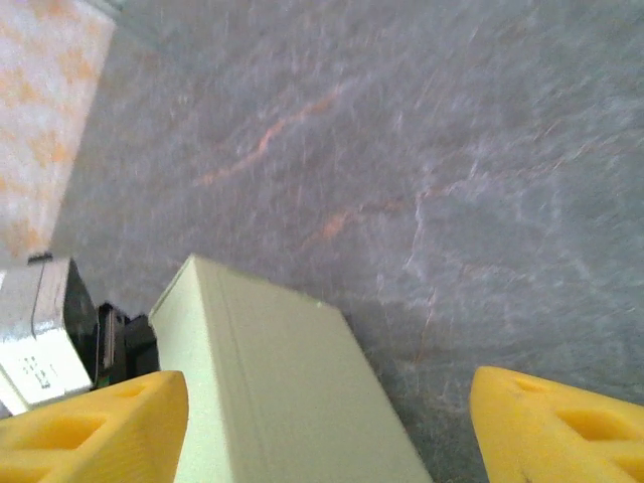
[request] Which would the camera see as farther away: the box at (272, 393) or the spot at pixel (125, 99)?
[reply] spot at pixel (125, 99)
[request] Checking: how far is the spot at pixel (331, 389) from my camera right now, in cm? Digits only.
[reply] 16.9
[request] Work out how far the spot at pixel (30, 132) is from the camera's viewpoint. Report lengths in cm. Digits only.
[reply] 59.3
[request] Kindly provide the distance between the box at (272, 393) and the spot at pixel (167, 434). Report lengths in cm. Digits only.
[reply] 6.2
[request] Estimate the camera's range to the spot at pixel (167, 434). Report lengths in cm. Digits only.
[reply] 8.3
